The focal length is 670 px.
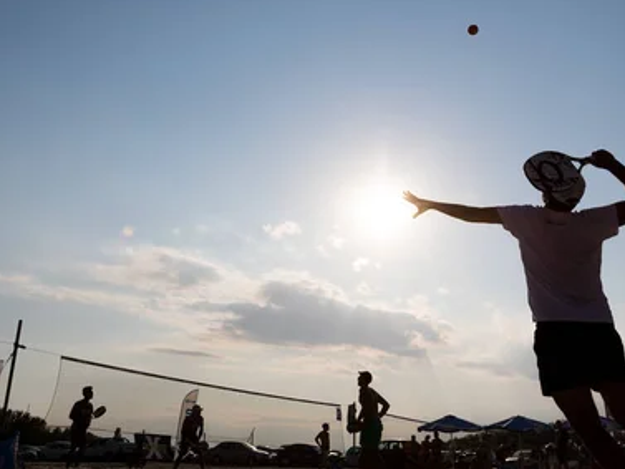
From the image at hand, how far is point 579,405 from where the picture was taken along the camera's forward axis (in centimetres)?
338

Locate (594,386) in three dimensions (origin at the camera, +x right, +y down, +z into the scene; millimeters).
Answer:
(1378, 745, 3383)

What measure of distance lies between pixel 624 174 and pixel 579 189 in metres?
0.26

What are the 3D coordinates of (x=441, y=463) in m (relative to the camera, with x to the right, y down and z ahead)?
(4.28, 7.59, 22.79)

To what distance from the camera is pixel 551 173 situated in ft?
11.7

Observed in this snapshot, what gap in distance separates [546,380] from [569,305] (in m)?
0.39

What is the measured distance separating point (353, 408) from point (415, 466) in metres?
4.83

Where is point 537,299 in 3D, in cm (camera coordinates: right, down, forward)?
(116, 33, 353)

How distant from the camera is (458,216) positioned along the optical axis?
12.6 ft

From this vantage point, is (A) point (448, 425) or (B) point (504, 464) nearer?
(B) point (504, 464)

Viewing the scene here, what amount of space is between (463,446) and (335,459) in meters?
25.7

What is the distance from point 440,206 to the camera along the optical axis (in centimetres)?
390

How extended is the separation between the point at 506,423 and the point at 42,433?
43168mm

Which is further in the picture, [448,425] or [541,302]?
[448,425]

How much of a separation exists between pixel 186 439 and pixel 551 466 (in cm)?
1509

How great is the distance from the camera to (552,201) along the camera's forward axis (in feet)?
11.9

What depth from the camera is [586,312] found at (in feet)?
11.2

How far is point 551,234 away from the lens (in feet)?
11.7

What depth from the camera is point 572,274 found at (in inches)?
138

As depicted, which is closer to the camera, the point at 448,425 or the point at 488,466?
the point at 488,466

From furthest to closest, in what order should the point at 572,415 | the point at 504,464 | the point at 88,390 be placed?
the point at 504,464
the point at 88,390
the point at 572,415

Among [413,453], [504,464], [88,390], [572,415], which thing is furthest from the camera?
[413,453]

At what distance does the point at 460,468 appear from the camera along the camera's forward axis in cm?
2747
